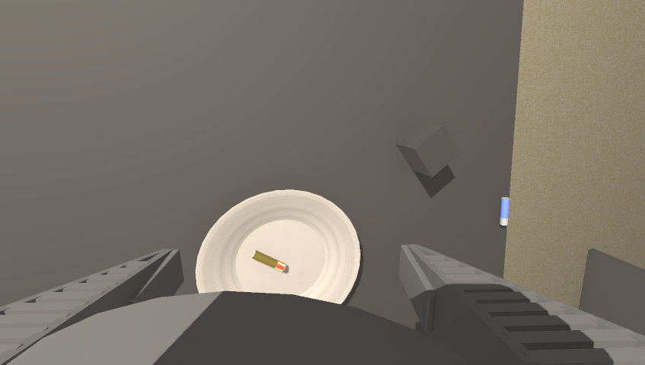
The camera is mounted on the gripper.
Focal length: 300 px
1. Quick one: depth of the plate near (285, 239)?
Approx. 14.8in.
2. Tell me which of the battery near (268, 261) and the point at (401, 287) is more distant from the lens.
The point at (401, 287).
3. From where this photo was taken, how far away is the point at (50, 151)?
Approx. 11.4in.
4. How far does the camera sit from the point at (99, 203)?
Approx. 12.3in.
